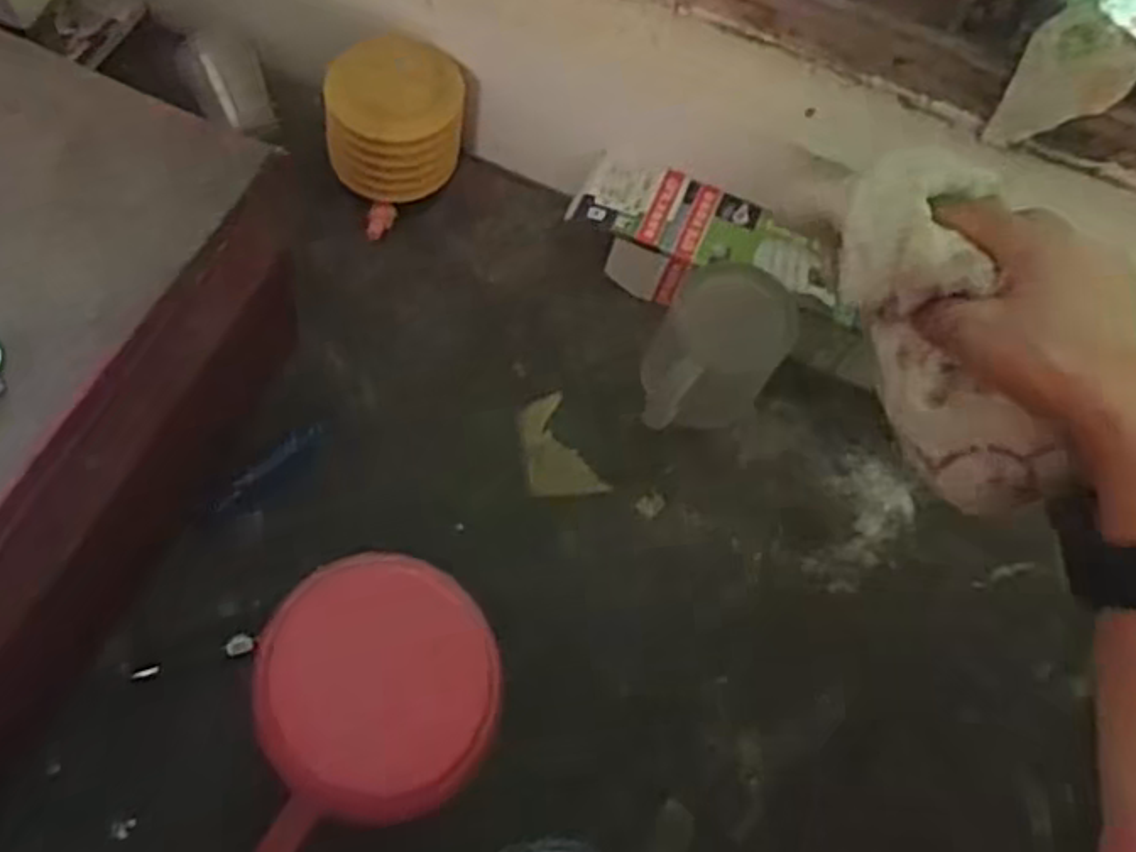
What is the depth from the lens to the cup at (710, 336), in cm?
63.8
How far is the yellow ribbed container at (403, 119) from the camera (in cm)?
70.6
